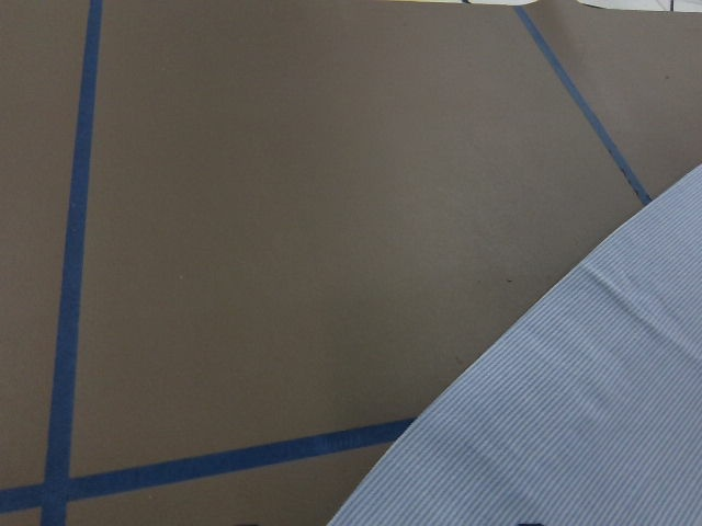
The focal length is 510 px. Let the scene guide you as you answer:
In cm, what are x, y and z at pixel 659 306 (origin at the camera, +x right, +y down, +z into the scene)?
(20.4, 2.7, 33.8)

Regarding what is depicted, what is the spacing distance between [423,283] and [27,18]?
14.61 inches

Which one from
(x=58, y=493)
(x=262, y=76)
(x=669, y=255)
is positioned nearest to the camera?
(x=58, y=493)

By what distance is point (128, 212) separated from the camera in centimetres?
31.3

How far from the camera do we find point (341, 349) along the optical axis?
285 millimetres

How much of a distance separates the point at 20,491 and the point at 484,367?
236 mm

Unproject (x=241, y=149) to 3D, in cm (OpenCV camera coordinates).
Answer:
(-7.6, -8.1, 35.6)

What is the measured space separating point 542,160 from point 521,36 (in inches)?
6.71

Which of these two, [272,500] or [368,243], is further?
[368,243]

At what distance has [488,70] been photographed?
456 mm

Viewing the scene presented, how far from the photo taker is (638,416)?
0.291m

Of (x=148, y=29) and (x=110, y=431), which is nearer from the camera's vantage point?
(x=110, y=431)

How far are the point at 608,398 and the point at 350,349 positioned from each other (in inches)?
5.96

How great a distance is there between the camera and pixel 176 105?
14.54 inches

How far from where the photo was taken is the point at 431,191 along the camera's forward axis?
36.3 centimetres

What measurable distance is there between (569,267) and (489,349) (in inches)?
3.67

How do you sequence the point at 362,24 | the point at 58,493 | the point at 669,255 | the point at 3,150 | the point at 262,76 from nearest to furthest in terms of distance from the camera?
the point at 58,493, the point at 3,150, the point at 669,255, the point at 262,76, the point at 362,24

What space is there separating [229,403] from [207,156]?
0.174 meters

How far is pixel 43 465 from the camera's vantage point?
230 millimetres

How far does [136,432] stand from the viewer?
0.244m

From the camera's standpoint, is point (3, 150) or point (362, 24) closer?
point (3, 150)

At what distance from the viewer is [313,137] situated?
1.228 ft

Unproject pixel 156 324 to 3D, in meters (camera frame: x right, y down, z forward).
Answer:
(-0.105, 0.032, 0.276)
